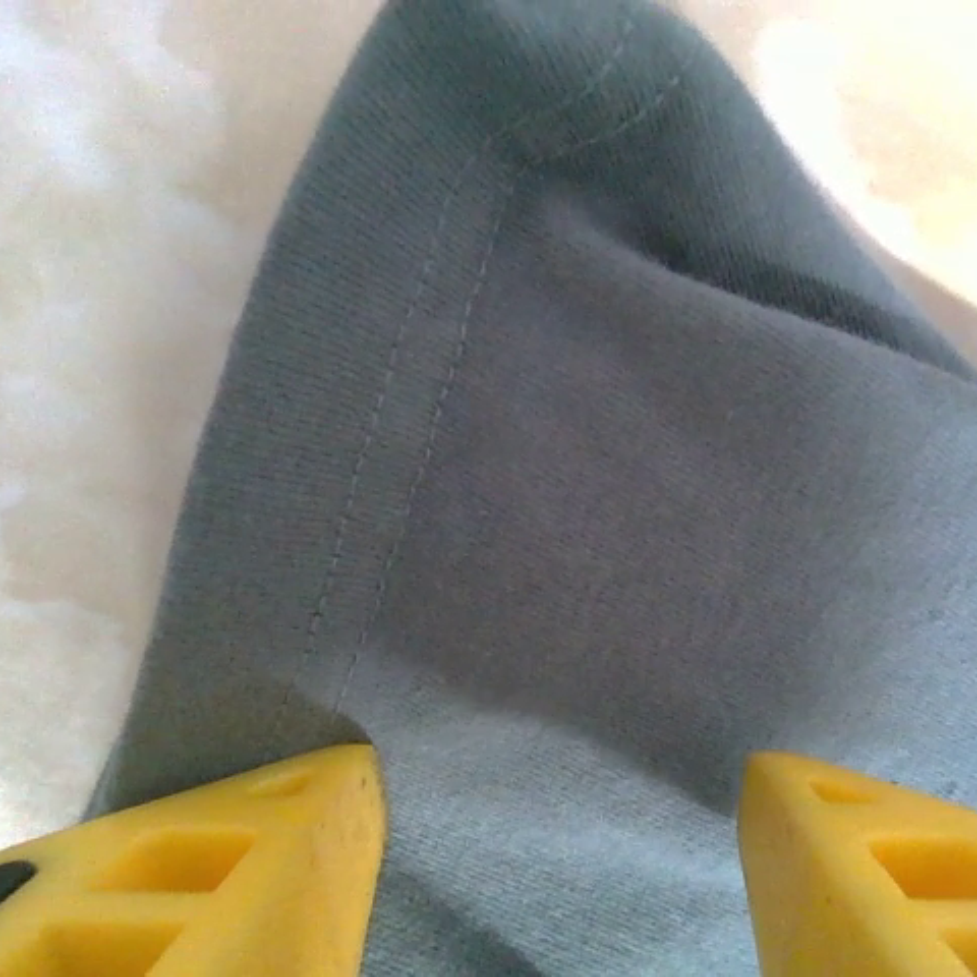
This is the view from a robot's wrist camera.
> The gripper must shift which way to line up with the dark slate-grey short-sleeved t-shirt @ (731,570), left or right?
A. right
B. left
A. right
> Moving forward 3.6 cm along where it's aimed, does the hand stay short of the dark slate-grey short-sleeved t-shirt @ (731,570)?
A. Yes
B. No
B. No
